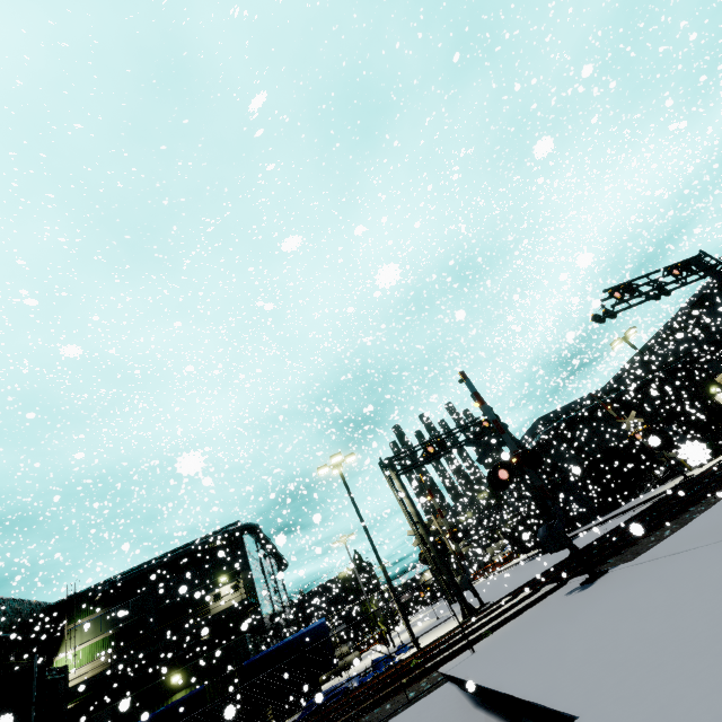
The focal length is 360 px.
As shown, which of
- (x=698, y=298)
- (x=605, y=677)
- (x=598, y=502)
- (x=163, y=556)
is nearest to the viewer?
(x=605, y=677)

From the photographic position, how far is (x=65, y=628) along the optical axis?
2964 cm

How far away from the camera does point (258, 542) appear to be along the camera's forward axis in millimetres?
37906

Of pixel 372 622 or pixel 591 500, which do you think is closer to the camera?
pixel 591 500

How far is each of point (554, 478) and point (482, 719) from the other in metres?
41.5

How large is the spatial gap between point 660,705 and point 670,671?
592mm

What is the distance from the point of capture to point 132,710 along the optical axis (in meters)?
21.5

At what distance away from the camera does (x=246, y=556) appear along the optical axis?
33.5 meters

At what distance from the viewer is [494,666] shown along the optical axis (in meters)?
7.41

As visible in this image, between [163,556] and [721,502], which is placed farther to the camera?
[163,556]

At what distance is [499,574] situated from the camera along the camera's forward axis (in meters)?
48.7

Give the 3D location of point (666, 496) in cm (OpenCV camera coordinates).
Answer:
(1681, 749, 1989)

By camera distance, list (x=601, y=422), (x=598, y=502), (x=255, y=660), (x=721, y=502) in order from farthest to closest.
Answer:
(x=601, y=422) > (x=598, y=502) > (x=255, y=660) > (x=721, y=502)

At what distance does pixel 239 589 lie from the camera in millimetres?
32000

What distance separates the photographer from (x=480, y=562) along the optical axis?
7975 centimetres

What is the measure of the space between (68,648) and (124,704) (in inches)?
1394

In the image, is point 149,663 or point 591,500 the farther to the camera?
point 591,500

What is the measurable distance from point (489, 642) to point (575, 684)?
257 inches

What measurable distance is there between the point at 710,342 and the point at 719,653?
2397 inches

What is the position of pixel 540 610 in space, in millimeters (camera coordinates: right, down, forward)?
(5004, 6949, 10039)

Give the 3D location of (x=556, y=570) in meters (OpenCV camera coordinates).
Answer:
(8.61, 9.21, 15.88)

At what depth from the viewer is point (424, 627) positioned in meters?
28.4

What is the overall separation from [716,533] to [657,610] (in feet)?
18.0
